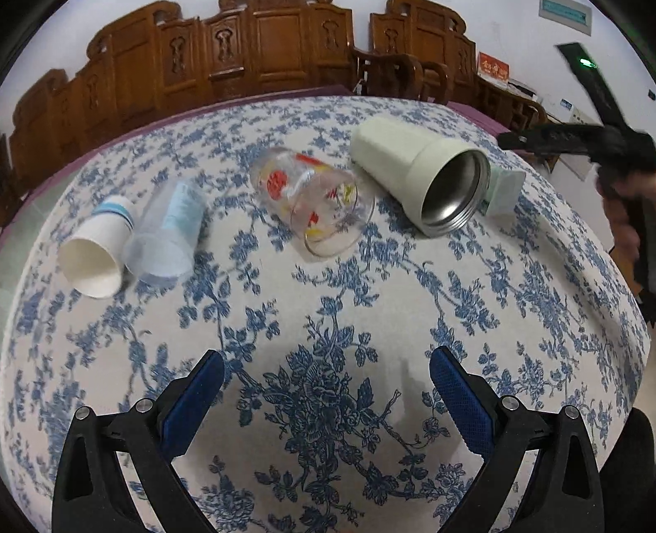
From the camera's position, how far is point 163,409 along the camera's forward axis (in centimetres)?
6.2

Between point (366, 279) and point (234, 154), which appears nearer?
point (366, 279)

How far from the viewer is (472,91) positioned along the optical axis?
42.89 inches

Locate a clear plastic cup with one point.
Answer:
[170,241]

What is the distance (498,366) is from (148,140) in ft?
2.134

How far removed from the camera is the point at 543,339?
15.7 centimetres

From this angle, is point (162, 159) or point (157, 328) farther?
point (162, 159)

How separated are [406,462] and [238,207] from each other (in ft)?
0.831

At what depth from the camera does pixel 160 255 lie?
16.5 centimetres

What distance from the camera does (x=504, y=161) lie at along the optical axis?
376 millimetres

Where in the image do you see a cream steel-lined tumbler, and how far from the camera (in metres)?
[419,171], 0.173 metres

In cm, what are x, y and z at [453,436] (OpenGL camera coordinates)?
(7.8, -10.4, -11.8)

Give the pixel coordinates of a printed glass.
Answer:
(316, 204)

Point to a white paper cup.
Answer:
[96,250]

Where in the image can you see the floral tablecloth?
(328, 312)

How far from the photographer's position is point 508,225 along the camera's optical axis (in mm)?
249

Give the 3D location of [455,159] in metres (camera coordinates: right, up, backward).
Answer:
(0.121, 0.104, -0.207)

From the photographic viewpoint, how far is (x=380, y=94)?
777 mm

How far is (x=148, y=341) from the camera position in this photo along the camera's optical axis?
14.7 cm

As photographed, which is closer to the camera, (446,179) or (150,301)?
(150,301)

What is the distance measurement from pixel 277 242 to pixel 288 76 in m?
1.108

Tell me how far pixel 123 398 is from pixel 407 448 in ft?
0.625
